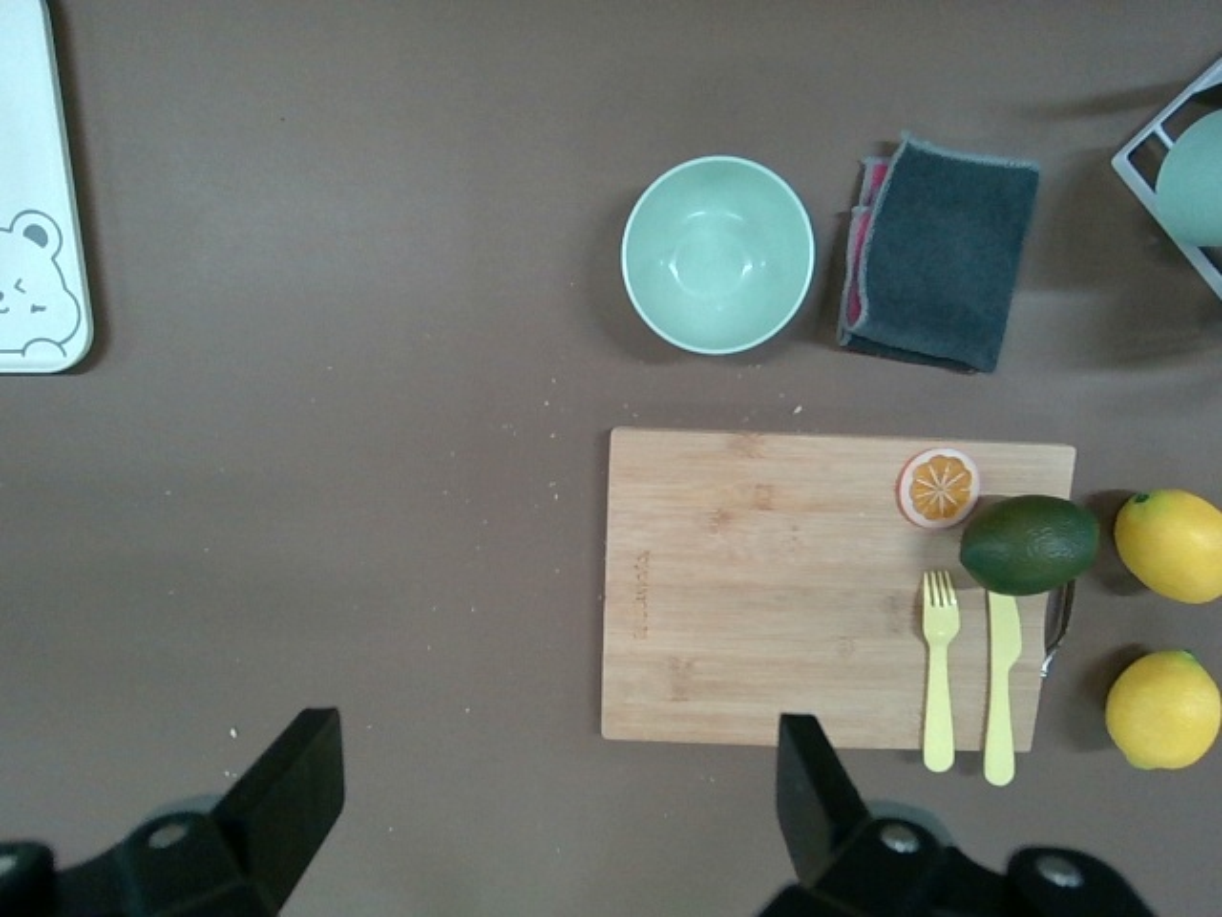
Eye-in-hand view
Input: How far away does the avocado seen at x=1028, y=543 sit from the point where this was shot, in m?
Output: 0.468m
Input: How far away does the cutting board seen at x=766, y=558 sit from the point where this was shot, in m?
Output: 0.534m
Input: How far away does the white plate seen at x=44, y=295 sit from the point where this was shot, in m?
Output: 0.518m
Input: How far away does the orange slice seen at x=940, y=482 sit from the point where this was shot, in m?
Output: 0.516m
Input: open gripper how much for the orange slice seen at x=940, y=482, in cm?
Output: 5.6cm
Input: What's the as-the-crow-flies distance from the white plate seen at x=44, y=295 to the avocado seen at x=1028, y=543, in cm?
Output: 69.1cm
